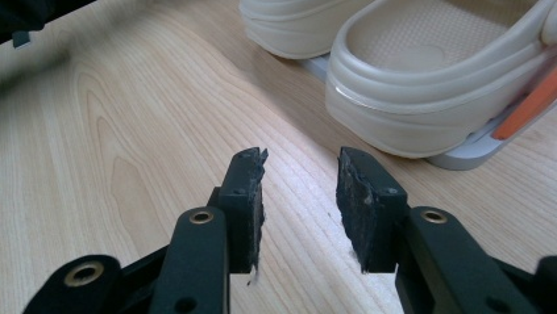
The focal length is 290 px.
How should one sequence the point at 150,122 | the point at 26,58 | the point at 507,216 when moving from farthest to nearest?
the point at 26,58 > the point at 150,122 > the point at 507,216

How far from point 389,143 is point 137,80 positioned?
0.24 meters

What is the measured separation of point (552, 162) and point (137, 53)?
35.9 cm

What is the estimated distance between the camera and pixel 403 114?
0.441 feet

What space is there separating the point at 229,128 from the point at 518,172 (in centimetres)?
18.5

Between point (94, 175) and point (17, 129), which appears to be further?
point (17, 129)

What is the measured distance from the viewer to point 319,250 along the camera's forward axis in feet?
0.51

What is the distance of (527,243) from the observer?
140 millimetres

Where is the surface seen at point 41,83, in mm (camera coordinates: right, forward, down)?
(-258, 307, -80)

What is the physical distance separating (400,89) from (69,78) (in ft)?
1.09

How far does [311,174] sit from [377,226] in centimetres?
10.9

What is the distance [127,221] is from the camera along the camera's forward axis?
18.8 centimetres

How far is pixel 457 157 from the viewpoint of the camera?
15.9 centimetres

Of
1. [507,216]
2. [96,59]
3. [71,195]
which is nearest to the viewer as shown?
[507,216]

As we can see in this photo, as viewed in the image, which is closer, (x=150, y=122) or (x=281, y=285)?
(x=281, y=285)

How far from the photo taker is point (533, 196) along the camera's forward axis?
0.15 meters

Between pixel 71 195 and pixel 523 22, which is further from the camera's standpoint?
pixel 71 195

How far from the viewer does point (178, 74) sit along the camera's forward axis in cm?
27.1

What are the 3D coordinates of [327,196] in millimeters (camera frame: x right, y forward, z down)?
(29, 173, 24)

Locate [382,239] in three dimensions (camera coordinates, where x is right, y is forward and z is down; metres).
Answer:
(0.028, 0.076, 0.022)

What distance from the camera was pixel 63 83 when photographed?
29.9 centimetres

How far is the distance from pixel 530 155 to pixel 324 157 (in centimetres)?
11.8

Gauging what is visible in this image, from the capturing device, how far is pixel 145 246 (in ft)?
0.57
